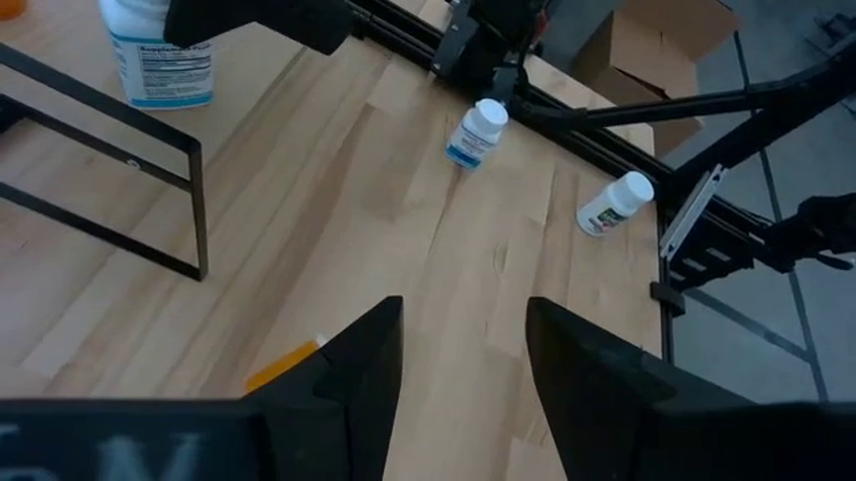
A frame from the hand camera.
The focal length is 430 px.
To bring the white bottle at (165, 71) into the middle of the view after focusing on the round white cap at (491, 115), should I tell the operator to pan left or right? left
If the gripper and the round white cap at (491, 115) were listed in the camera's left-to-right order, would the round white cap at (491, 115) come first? no
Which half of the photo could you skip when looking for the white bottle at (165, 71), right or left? right
